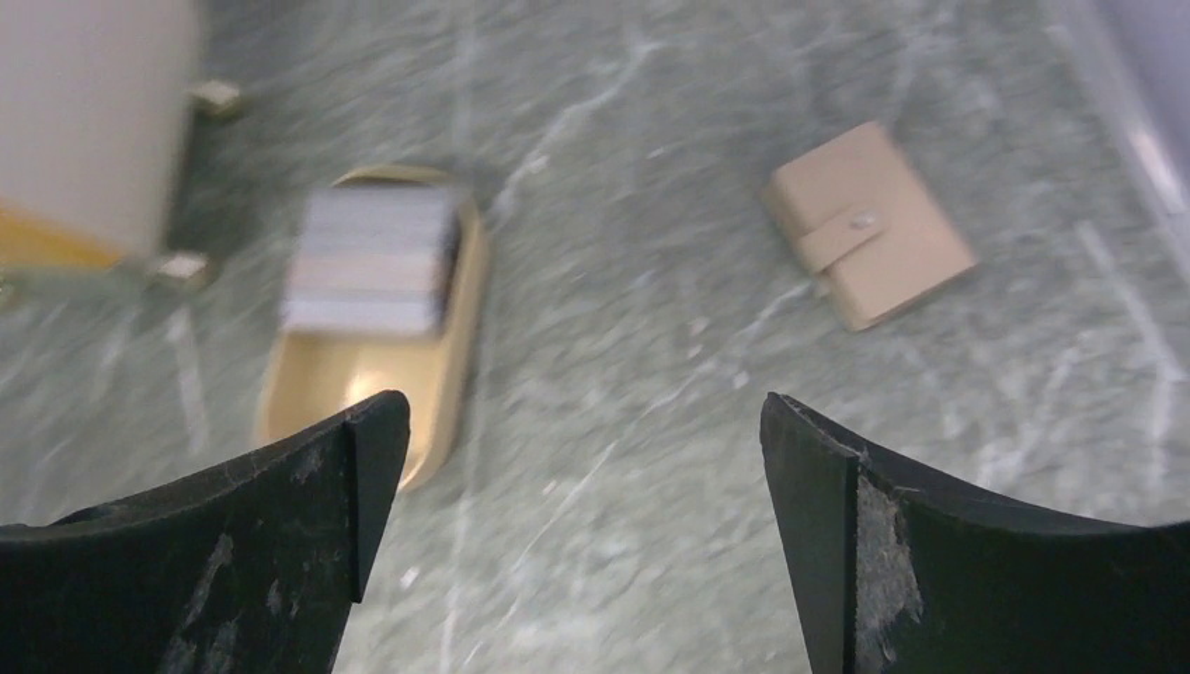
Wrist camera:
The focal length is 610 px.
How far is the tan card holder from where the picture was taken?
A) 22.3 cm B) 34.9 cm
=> B
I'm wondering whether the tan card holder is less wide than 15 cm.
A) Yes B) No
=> A
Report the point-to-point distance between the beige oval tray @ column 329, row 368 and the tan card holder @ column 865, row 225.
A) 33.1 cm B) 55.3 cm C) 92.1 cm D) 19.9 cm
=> A
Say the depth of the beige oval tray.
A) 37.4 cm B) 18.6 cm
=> A
